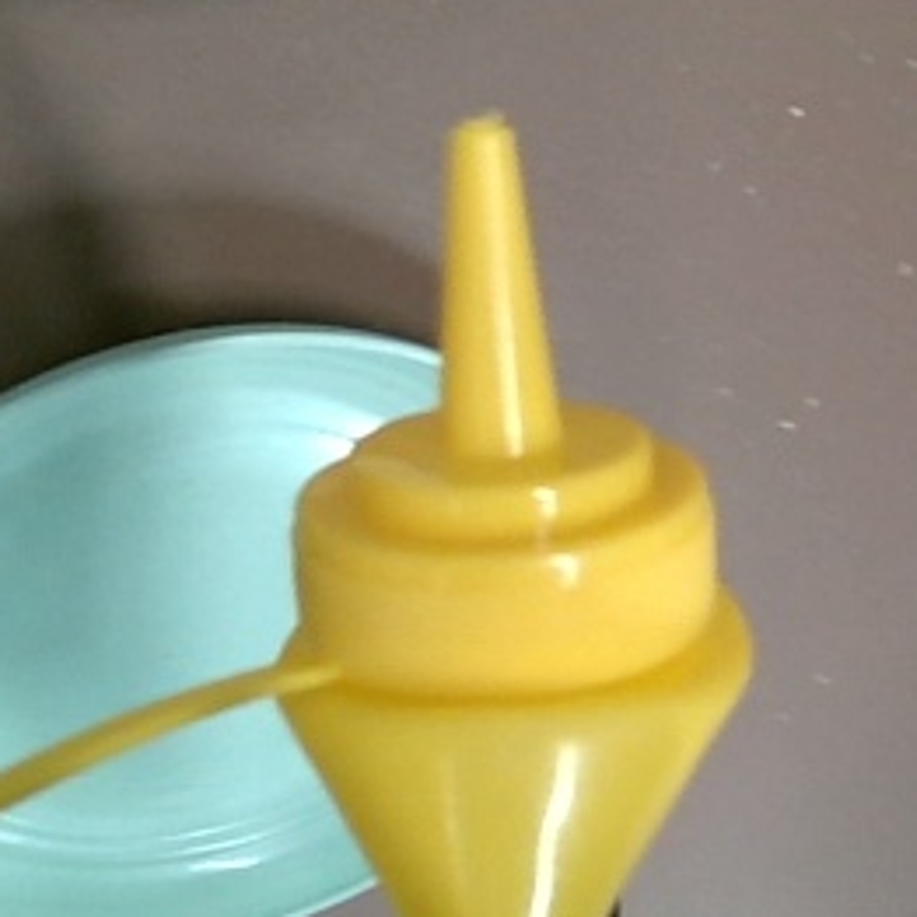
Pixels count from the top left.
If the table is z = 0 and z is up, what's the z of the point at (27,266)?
around 0 millimetres
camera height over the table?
around 258 millimetres
